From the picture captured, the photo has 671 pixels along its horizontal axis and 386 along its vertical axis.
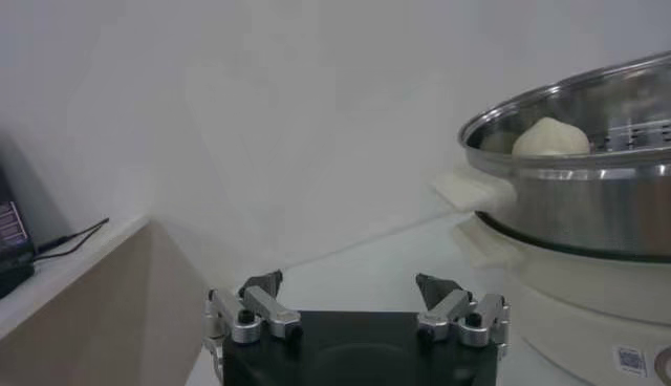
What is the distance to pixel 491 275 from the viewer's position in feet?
1.549

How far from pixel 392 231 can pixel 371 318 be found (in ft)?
1.644

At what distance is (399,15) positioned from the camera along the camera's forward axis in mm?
553

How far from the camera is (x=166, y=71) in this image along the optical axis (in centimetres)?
57.8

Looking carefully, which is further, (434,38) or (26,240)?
(26,240)

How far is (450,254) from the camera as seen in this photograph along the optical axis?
0.544m

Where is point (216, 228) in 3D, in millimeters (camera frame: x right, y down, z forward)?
(-227, 56, 659)

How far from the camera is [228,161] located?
2.036ft

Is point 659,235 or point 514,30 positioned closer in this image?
point 659,235

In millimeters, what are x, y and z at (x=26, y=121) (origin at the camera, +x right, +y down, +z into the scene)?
(-546, -137, 606)

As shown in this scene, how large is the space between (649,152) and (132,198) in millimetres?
718

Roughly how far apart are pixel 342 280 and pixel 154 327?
0.442 meters

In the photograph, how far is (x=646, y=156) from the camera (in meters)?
0.195

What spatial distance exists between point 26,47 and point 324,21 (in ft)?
1.632

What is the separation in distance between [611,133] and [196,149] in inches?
24.13

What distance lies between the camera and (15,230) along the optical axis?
61.2 centimetres

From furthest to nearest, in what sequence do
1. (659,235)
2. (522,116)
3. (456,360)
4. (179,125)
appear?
(179,125), (522,116), (659,235), (456,360)

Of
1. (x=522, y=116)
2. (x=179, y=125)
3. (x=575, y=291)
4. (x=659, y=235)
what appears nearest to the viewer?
(x=659, y=235)

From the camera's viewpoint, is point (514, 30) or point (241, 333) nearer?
point (241, 333)

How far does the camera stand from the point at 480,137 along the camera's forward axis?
1.258 feet

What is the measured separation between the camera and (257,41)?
0.563 meters

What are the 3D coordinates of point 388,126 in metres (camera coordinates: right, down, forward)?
(0.092, -0.125, 0.600)

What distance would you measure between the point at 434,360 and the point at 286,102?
0.523 meters
